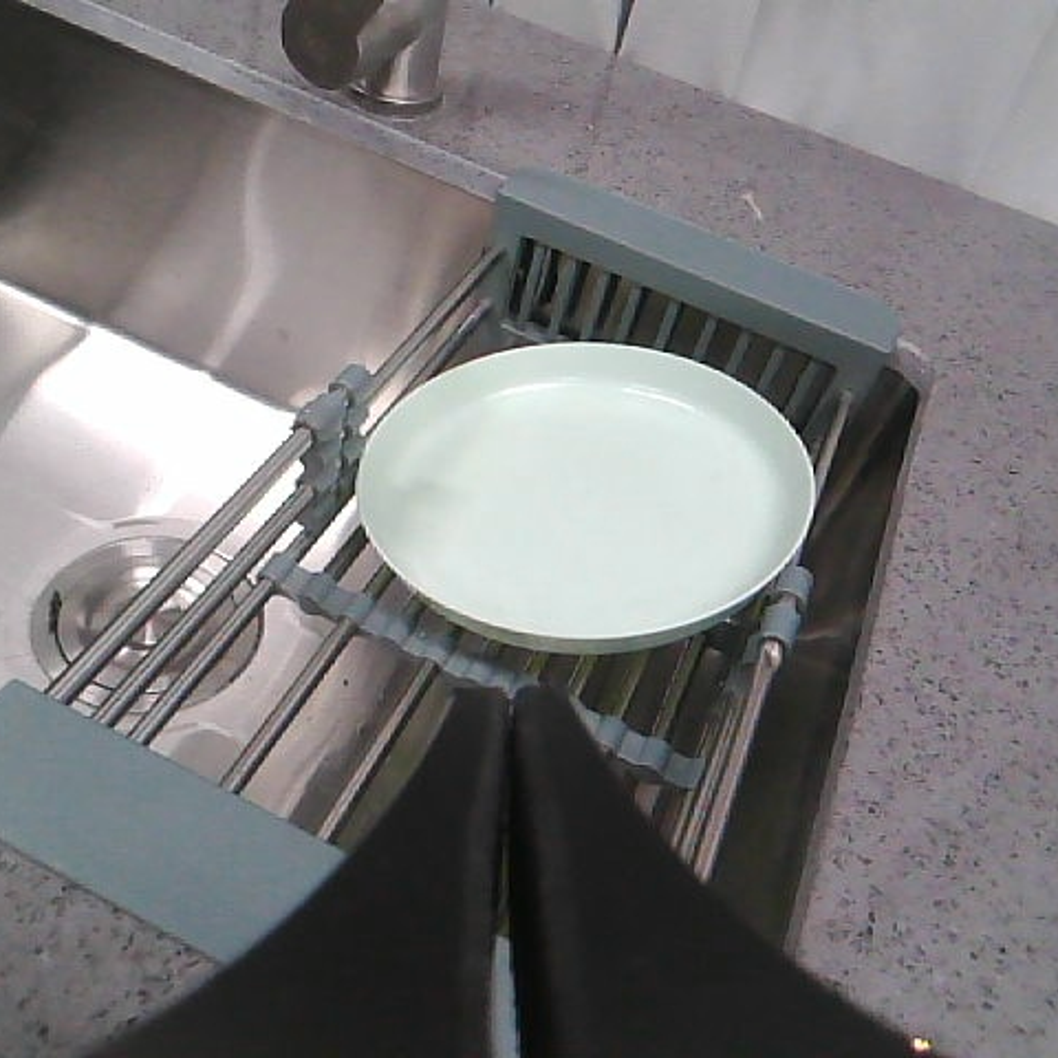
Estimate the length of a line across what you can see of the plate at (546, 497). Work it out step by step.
True size ≈ 17.6 cm
Endpoints: (358, 497), (814, 497)
Size in the image = 814 - 358 = 456 px
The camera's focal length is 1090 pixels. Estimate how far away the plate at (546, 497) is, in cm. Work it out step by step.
Depth = focal length × true size / size in the image = 1090 × 17.6 / 456 = 42.1 cm
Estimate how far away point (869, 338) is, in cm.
48.0
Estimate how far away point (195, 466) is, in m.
0.62
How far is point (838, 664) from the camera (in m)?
0.37
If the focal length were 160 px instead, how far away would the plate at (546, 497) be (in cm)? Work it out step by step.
Depth = focal length × true size / size in the image = 160 × 17.6 / 456 = 6.2 cm
